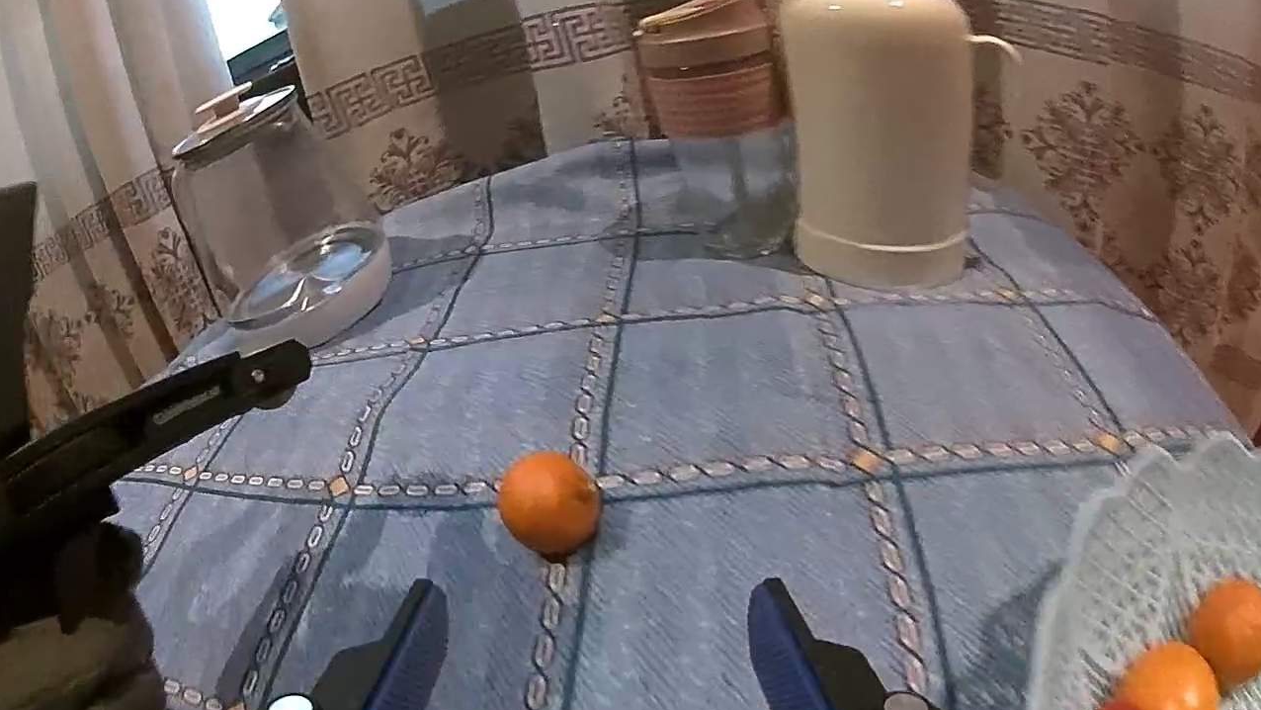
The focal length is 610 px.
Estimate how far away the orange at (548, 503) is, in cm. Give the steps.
Actual size ≈ 4.3 cm
Endpoints: (509, 464), (588, 543)
Apparent size = √((588 − 509)² + (543 − 464)²) = 112 px
Distance = focal length × actual size ÷ apparent size = 610 × 4.3 ÷ 112 = 23.4 cm
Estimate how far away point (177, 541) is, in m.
0.28
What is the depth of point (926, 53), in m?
0.24
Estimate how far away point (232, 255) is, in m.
0.44
